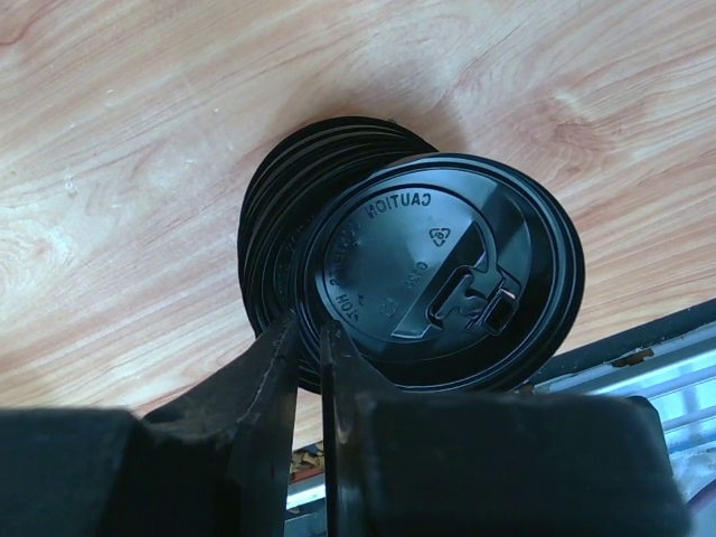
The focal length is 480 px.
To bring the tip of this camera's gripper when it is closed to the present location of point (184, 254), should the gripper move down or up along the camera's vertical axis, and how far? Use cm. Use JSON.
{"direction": "up", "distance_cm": 2.4}

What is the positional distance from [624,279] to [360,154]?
162 millimetres

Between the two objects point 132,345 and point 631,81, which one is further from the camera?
point 132,345

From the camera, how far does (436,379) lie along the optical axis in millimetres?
173

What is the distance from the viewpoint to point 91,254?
0.225m

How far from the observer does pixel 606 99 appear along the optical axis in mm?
208

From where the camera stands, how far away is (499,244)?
6.33 inches

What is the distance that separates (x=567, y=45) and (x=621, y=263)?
4.25 inches

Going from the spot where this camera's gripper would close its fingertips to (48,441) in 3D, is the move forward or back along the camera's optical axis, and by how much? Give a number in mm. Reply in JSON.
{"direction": "back", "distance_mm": 117}

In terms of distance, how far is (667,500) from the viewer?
0.033 metres

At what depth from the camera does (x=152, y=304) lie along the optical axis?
238mm

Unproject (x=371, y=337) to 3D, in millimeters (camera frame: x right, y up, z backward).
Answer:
(5, -24, -170)

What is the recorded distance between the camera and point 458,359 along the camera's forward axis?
6.86 inches

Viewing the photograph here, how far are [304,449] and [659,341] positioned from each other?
21.9 centimetres

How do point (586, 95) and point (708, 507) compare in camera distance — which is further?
point (708, 507)

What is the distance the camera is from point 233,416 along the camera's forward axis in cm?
7.2

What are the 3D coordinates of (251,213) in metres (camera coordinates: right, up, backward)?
(-0.040, 0.021, -0.177)

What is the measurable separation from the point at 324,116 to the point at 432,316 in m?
0.097

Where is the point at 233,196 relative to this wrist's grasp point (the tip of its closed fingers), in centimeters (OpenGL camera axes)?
(-4.2, 5.0, -6.8)

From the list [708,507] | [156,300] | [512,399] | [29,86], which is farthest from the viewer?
[708,507]

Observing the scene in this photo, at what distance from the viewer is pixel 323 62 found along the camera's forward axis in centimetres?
19.5

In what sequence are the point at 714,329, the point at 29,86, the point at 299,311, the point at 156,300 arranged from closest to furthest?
the point at 299,311 → the point at 29,86 → the point at 156,300 → the point at 714,329

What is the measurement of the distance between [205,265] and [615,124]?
0.644 feet

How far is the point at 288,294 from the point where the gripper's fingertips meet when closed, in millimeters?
20

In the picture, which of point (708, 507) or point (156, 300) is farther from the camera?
point (708, 507)

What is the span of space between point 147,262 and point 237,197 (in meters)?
0.057

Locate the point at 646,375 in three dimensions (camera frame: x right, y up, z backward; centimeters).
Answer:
(16.3, -6.1, -28.1)
